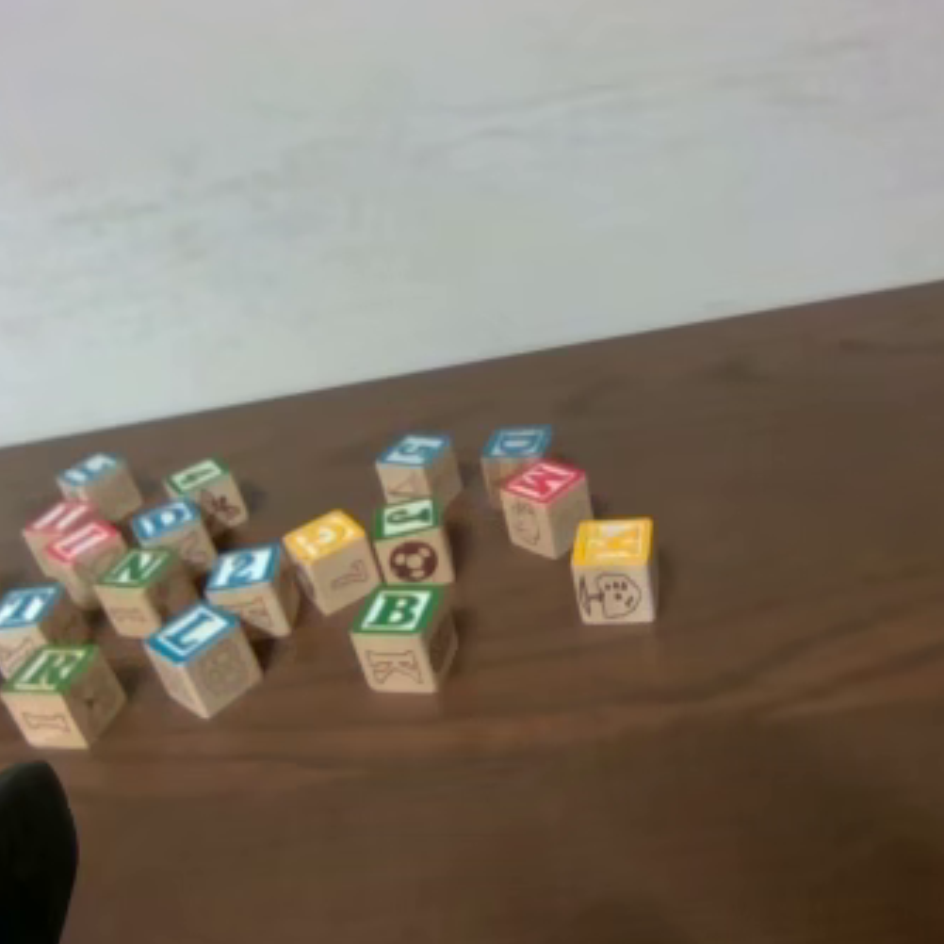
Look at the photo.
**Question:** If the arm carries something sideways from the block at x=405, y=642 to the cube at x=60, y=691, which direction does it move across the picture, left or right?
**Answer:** left

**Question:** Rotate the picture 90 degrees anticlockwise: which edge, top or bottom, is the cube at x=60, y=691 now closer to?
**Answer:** bottom

